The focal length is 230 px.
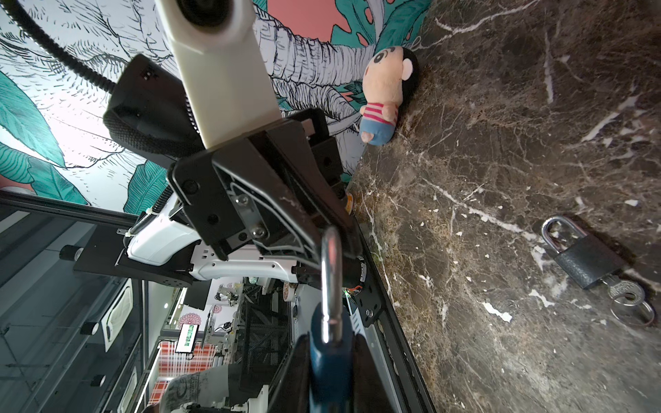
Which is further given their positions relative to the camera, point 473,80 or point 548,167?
point 473,80

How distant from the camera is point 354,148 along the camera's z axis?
0.684 metres

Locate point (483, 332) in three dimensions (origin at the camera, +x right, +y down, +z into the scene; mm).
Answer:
(169, 121, 252)

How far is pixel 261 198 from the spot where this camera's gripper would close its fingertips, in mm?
64

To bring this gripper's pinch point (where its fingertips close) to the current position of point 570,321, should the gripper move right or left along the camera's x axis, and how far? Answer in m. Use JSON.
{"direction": "right", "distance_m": 0.202}

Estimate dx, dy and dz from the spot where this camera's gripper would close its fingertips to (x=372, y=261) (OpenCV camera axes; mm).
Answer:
(93, 41, 384)

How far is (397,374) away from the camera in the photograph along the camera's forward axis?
354 mm

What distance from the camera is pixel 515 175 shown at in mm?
255

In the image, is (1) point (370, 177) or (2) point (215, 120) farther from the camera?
(1) point (370, 177)

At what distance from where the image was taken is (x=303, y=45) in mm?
526

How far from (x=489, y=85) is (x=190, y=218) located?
1.249 ft

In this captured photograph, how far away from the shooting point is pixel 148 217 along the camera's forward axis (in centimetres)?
31.3

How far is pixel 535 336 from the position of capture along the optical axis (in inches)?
8.25

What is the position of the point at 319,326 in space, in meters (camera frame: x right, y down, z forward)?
(-0.003, 0.033, 0.073)

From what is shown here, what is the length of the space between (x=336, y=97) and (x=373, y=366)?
62.2 cm

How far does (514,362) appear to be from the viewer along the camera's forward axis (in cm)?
22.0

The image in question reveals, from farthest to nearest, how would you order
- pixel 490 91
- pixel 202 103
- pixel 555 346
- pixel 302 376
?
pixel 490 91 → pixel 555 346 → pixel 202 103 → pixel 302 376

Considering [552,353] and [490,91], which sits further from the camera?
[490,91]

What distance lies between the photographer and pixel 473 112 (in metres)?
0.323

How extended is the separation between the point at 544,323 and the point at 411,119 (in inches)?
14.47

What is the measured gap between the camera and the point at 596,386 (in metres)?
0.171

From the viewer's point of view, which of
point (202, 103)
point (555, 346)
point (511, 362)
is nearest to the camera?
point (202, 103)

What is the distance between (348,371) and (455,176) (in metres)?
0.328

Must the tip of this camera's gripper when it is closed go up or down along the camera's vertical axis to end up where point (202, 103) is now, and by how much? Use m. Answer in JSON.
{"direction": "up", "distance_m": 0.103}

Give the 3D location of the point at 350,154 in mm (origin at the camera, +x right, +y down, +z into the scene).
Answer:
(67, -166, 693)

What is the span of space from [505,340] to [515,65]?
297mm

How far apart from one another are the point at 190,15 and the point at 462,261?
32.8cm
